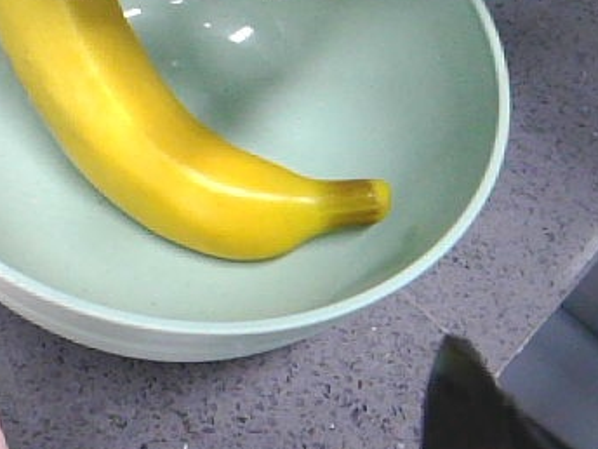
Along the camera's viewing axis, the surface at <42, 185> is 0.302 meters out.
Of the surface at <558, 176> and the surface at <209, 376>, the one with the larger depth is the surface at <558, 176>.
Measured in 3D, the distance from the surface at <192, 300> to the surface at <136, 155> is 0.054 meters.
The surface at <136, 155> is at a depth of 0.281 meters.
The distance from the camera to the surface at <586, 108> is 0.416 meters.
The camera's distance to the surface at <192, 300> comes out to 0.293 meters.
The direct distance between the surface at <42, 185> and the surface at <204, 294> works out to 0.072 meters.
